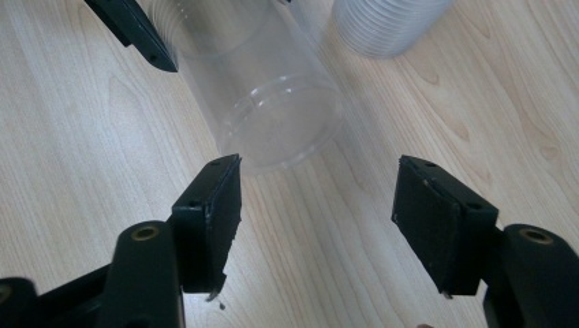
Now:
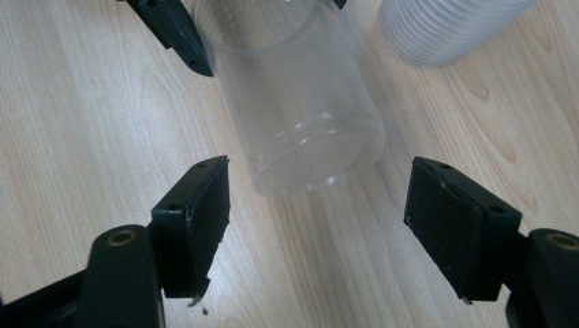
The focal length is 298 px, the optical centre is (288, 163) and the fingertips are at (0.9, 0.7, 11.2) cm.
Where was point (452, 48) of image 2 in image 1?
[401, 39]
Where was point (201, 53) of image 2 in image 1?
[161, 49]
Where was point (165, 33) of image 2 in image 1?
[123, 25]
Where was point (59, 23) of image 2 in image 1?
[22, 37]
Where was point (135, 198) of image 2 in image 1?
[109, 202]
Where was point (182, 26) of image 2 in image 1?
[140, 20]
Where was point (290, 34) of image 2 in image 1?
[248, 33]
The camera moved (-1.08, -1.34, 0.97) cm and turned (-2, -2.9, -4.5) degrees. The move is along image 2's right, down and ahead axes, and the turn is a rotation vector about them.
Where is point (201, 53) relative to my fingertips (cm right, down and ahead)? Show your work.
Match in image 1: (161, 49)
Lens distortion: small
With the camera's turn undone = (161, 49) rotated by (2, 2.9, 4.5) degrees = (186, 30)
Disparity in y = 30 - 53 = -23 px
Pixels from centre = 30 - 163 = -133 px
Depth = (focal length * move down - pixels from centre * move ahead) / disparity = (298 * (-1.34) - (-133) * 0.97) / (-23) = (-399.32 - (-129.01)) / (-23) = -270.31 / (-23) = 11.8 cm
Right of the camera = (x - centre x) * depth / focal length = (201 - 288) * 11.8 / 298 = -3.4 cm
Down from the camera = (y - centre y) * depth / focal length = (53 - 163) * 11.8 / 298 = -4.4 cm
Offset = (right, down, depth) - fingertips = (-3.4, -4.4, 11.8) - (0.9, 0.7, 11.2) = (-4.3, -5.1, 0.6) cm
If I closed now, would that point be between the fingertips? no
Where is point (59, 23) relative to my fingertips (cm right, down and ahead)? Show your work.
Match in image 1: (22, 37)
Lens distortion: small
With the camera's turn undone = (22, 37) rotated by (2, 2.9, 4.5) degrees = (55, 11)
Disparity in y = 11 - 23 = -12 px
Pixels from centre = 11 - 163 = -152 px
Depth = (focal length * move down - pixels from centre * move ahead) / disparity = (298 * (-1.34) - (-152) * 0.97) / (-12) = (-399.32 - (-147.44)) / (-12) = -251.88 / (-12) = 21.0 cm
Right of the camera ≈ -16.4 cm
Down from the camera ≈ -9.9 cm
Offset = (right, down, depth) - fingertips = (-16.4, -9.9, 21.0) - (0.9, 0.7, 11.2) = (-17.3, -10.6, 9.8) cm
If I closed now, would that point be between the fingertips? no
